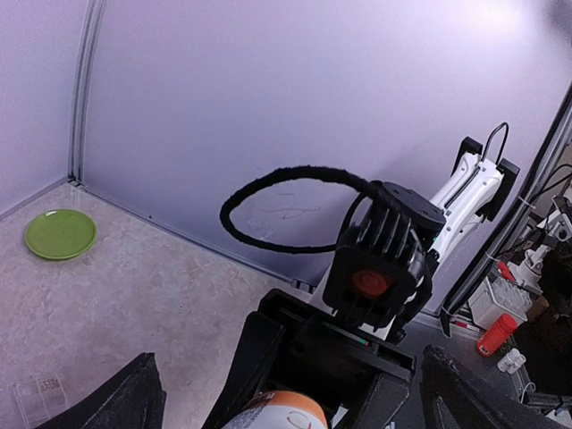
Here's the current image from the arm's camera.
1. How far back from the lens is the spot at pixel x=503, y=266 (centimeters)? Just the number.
83.7
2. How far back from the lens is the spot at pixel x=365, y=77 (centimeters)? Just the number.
52.4
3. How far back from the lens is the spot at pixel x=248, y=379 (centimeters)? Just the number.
13.2
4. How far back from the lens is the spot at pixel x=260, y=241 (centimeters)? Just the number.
68.2
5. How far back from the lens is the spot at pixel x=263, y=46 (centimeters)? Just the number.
53.0
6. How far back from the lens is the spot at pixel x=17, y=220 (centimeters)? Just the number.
48.5
